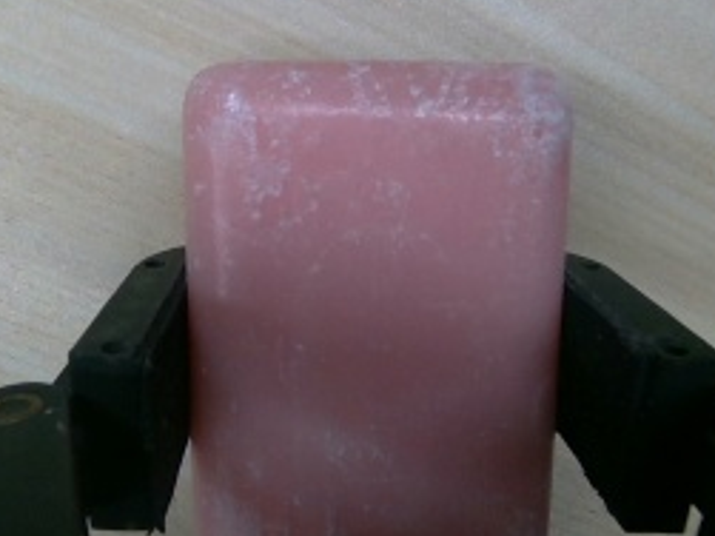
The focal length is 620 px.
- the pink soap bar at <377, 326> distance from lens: 7.3 cm.
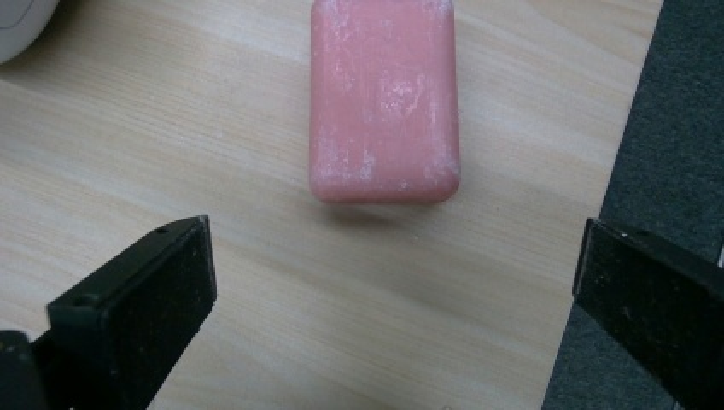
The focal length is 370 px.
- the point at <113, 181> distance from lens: 15.6 cm.
